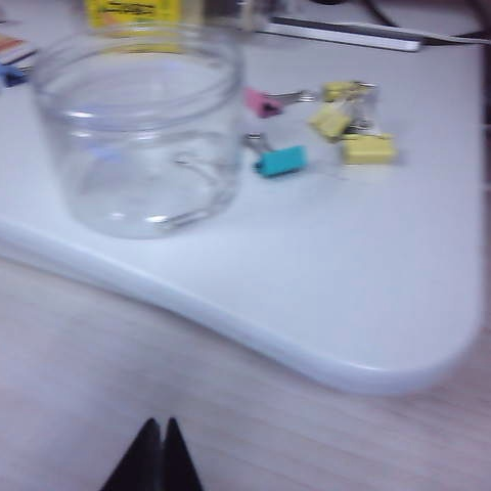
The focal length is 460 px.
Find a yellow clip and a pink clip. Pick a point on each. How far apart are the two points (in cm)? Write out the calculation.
Yellow clip: pixel (362, 148), depth ~ 26.3 cm
Pink clip: pixel (265, 106), depth ~ 31.1 cm
Gap across the image ~ 6.2 cm
Depth gap = 31.1 - 26.3 = 4.8 cm
Straight-line distance = sqrt(gap across the image**2 + depth gap**2) = sqrt(6.2**2 + 4.8**2) = 7.8 cm
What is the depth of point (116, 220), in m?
0.23
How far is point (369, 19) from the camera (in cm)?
43.7
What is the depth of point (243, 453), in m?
0.21
